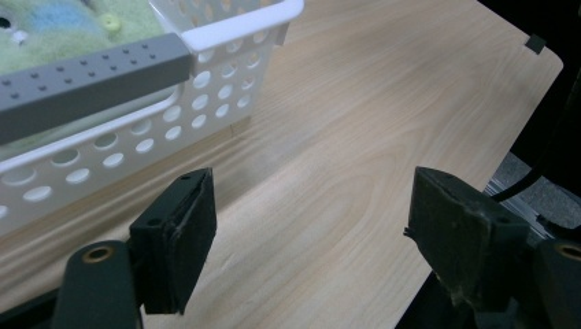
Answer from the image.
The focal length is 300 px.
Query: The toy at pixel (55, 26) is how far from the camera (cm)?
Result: 12.9 cm
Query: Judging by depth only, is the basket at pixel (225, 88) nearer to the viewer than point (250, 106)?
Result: yes
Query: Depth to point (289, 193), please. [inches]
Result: 6.9 in
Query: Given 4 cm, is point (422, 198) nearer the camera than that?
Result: no
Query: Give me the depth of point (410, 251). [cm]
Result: 17.6 cm
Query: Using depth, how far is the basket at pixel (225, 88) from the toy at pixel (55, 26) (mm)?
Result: 76 mm
